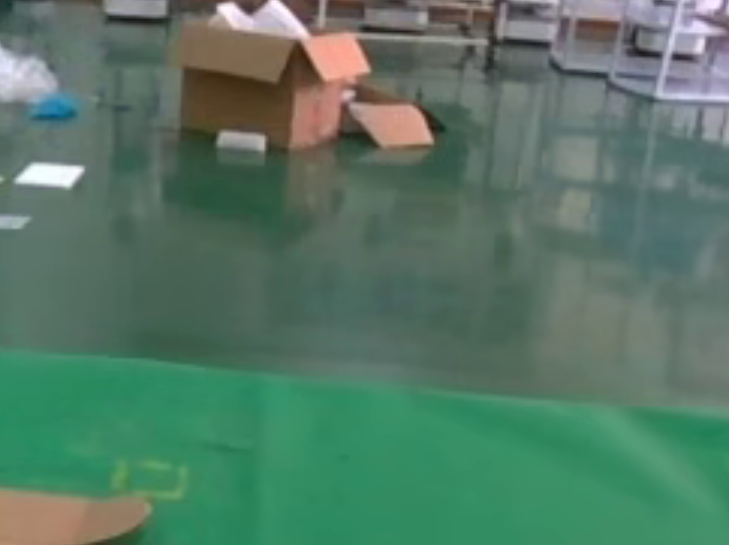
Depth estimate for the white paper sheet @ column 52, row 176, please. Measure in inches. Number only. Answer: 147.2
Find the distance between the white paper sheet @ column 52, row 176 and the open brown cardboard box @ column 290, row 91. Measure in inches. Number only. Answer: 34.3
